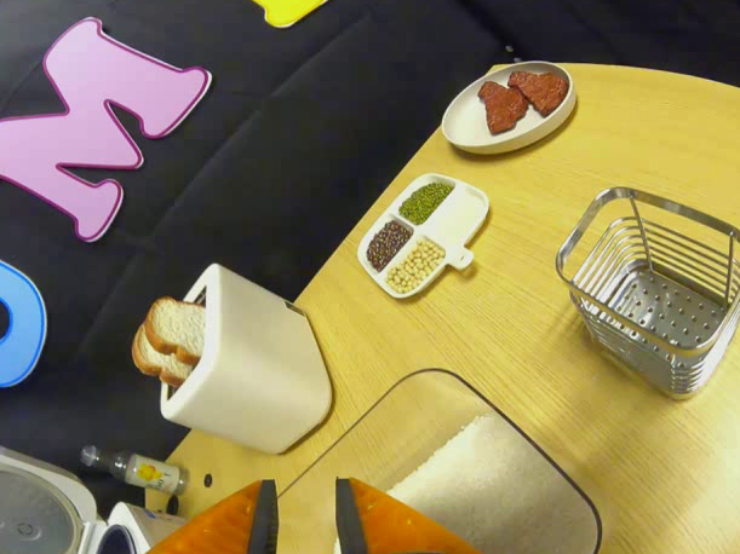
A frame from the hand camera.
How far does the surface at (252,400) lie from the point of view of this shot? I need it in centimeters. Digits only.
35.1

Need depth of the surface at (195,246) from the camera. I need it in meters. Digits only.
0.585

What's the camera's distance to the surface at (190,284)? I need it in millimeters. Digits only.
601

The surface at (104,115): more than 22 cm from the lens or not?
yes

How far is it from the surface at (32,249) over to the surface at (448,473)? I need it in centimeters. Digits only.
67.4

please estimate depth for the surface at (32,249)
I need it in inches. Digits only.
17.7

